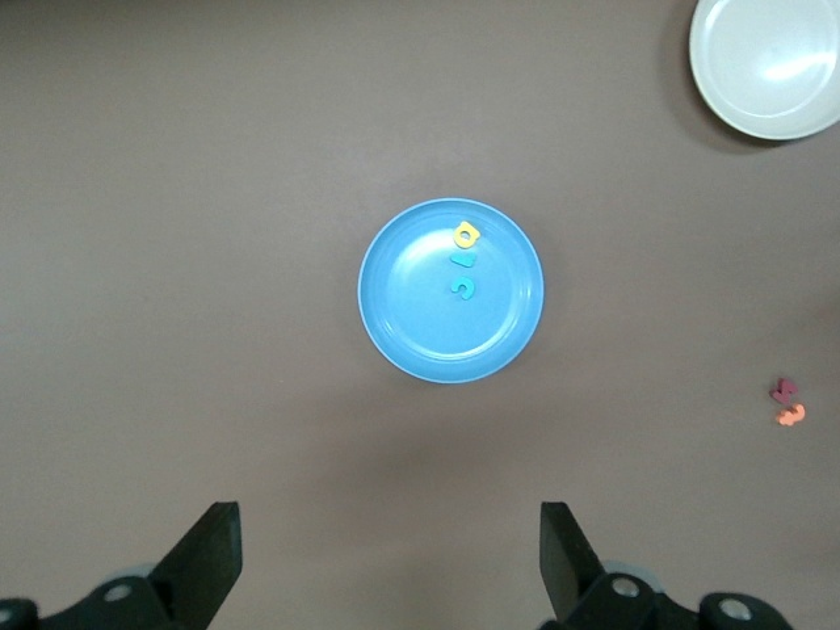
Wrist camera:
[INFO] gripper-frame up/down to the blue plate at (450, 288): Up 0.063 metres
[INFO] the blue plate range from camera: 0.559 metres
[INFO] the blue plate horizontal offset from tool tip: Right 0.039 metres
